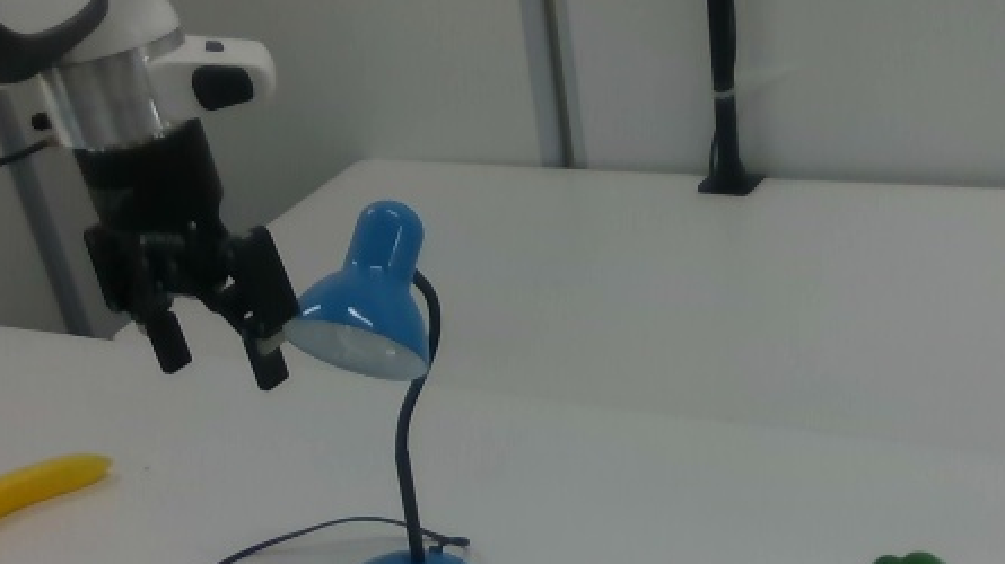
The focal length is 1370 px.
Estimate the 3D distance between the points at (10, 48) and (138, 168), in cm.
12.1
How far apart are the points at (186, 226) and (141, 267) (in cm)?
5.1
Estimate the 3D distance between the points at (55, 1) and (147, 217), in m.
0.14
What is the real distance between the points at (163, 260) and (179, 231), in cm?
3.3
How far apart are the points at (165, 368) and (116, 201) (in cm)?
14.3
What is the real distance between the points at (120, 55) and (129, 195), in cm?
8.1
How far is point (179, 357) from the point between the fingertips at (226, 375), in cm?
4.4
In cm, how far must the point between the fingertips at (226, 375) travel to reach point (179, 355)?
4.4
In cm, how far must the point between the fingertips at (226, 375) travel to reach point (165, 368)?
4.6
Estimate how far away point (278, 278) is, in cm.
82.3
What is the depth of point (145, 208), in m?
0.79
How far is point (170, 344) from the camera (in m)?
0.91
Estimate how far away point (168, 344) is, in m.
0.90
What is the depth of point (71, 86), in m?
0.75
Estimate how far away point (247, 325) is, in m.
0.83
